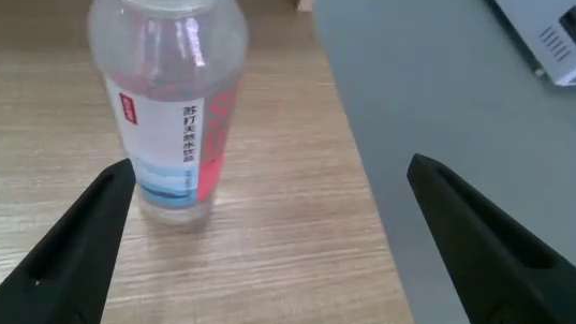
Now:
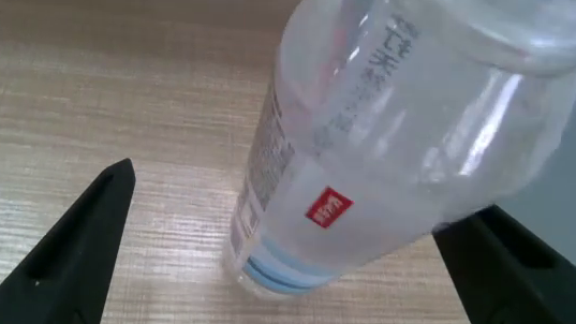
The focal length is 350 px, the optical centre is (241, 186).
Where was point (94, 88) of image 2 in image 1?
[16, 82]
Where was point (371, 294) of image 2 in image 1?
[262, 211]
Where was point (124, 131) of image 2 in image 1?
[46, 113]
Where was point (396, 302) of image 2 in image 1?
[283, 214]
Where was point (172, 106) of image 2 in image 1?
[85, 88]
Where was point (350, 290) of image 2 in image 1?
[245, 210]
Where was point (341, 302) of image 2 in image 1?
[238, 219]
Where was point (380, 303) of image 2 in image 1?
[270, 216]
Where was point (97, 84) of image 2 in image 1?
[17, 78]
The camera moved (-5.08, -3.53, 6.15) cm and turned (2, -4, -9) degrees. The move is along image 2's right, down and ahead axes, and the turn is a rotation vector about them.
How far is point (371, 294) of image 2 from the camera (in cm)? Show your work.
In image 1: (262, 211)
Lens distortion: small
With the camera's turn undone = (262, 211) rotated by (-2, 4, 9) degrees = (281, 228)
Disparity in x = 281 - 371 = -90 px
Pixels from centre = 281 - 241 = 40 px
Depth = (focal length × move right - pixels from centre × move ahead) / disparity = (350 × (-5.08) - 40 × 6.15) / (-90) = (-1778 - 246) / (-90) = -2024 / (-90) = 22.5 cm
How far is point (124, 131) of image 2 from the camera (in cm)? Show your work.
In image 1: (46, 113)
Lens distortion: small
With the camera's turn undone = (46, 113) rotated by (-2, 4, 9) degrees = (90, 101)
Disparity in x = 90 - 124 = -34 px
Pixels from centre = 90 - 241 = -151 px
Depth = (focal length × move right - pixels from centre × move ahead) / disparity = (350 × (-5.08) - (-151) × 6.15) / (-34) = (-1778 - (-928.65)) / (-34) = -849.35 / (-34) = 25.0 cm
